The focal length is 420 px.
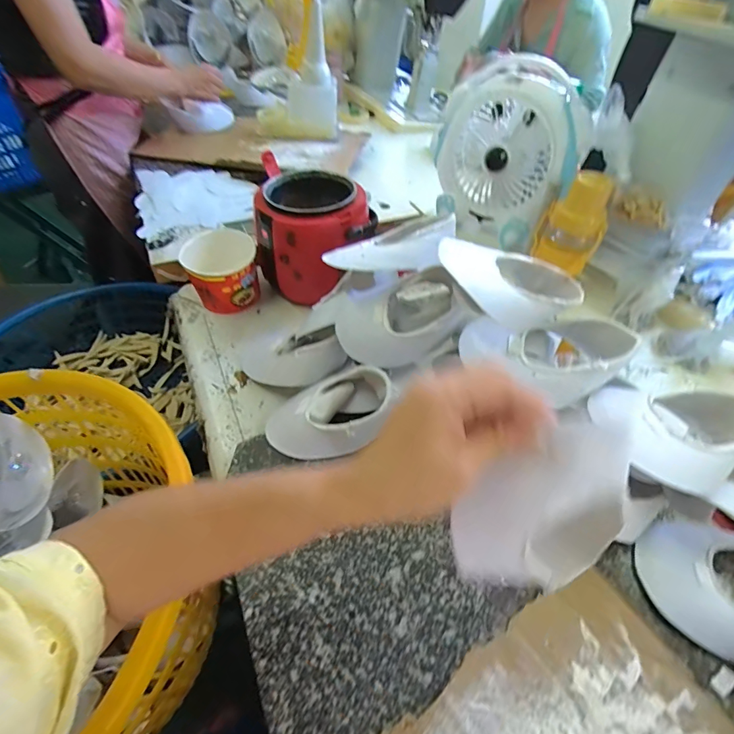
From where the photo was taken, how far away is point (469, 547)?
9.63 inches

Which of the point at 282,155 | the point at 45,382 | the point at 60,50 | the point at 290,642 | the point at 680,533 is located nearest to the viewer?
the point at 290,642

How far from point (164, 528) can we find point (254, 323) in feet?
1.464

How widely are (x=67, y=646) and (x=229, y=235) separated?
56.8 cm

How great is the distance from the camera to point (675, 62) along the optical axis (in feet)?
2.154

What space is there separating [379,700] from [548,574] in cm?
19.2

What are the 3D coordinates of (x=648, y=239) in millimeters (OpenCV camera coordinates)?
(436, -197, 648)

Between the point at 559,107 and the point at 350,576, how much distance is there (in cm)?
74.1

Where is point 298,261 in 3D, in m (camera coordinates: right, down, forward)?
(-0.105, -0.163, 0.644)

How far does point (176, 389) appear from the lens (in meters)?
0.972

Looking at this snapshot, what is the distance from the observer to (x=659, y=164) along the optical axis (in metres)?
0.722

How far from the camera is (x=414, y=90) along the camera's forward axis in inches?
54.17

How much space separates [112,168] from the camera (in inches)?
39.01

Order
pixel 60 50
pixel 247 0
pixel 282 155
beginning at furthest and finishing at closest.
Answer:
pixel 247 0, pixel 282 155, pixel 60 50

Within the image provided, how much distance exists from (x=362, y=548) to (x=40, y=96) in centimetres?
113.9

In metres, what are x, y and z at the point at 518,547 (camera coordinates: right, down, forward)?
(0.087, 0.103, 0.240)

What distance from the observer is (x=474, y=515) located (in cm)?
23.2

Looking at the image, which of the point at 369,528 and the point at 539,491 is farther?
the point at 369,528

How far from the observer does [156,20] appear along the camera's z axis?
1317 mm

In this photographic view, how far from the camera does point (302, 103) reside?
1059 millimetres

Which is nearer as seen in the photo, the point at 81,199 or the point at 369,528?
the point at 369,528

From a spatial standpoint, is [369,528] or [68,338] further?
[68,338]

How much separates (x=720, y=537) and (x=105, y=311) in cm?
132.3
